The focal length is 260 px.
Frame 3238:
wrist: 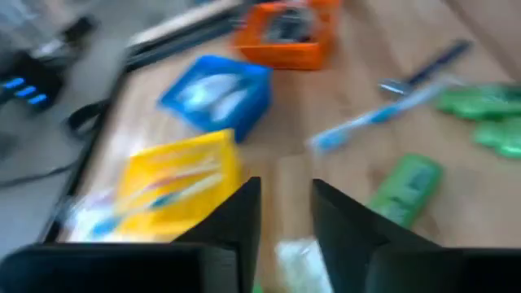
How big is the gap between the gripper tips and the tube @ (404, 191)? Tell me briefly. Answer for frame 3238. From the fingertips, the distance to the tube @ (404, 191) comes to 171mm.
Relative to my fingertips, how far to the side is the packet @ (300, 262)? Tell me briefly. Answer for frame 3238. Laterally, the packet @ (300, 262) lies away from the gripper tips by 26mm right.
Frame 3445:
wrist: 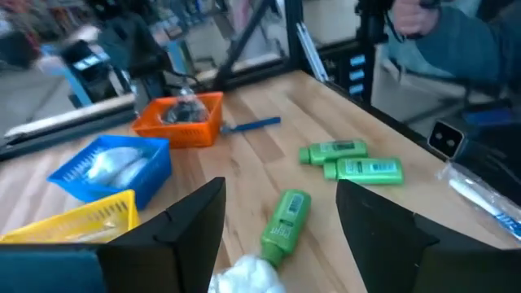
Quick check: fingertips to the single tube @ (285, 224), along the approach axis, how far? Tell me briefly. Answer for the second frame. The remaining forward travel before the fingers are even with the single tube @ (285, 224) is 154mm.
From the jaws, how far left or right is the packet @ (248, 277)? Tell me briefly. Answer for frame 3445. The left/right displacement of the packet @ (248, 277) relative to the tool tip is 24mm left.
